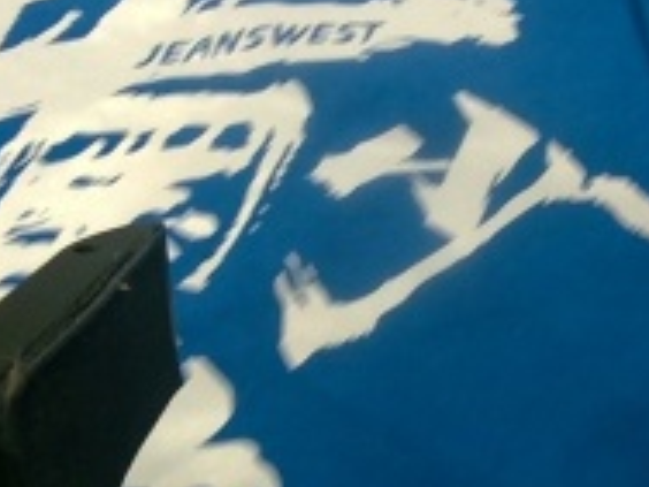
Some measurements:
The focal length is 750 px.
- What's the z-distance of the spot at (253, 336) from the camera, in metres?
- 0.135 m
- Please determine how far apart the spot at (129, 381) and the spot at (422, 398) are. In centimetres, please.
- 5.7 cm
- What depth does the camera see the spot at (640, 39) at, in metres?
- 0.162 m
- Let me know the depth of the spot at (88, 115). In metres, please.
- 0.169 m
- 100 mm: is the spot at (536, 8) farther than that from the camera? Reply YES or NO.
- YES
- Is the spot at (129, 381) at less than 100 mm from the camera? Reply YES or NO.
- YES
